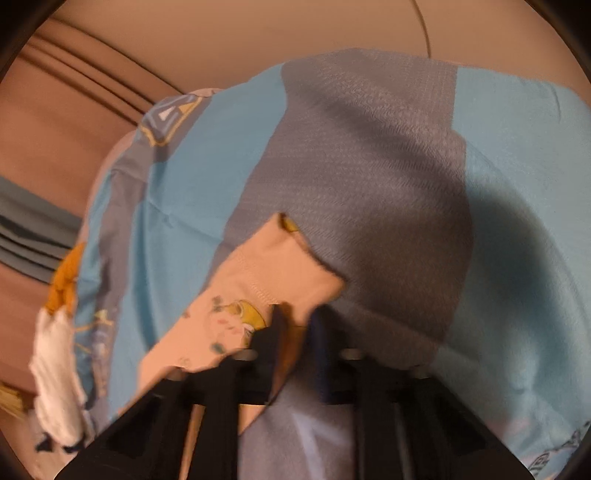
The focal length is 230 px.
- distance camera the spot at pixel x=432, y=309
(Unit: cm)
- 7.8 cm.
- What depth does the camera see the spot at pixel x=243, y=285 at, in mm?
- 123 mm.
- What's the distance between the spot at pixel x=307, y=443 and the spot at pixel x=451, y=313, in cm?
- 8.8 cm.
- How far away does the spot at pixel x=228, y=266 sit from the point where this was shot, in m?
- 0.133 m.
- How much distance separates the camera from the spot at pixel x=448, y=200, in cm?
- 8.1 cm.
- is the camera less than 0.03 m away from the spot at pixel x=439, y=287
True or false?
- False.
